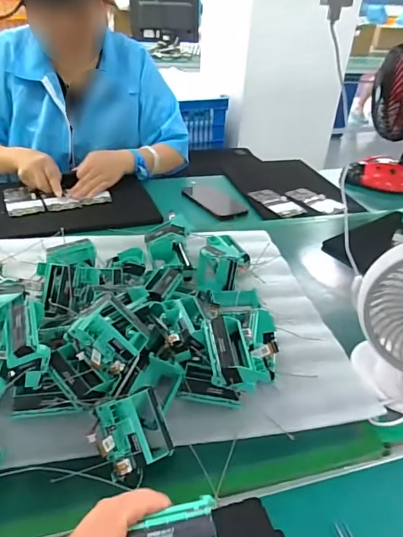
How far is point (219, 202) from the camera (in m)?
0.941
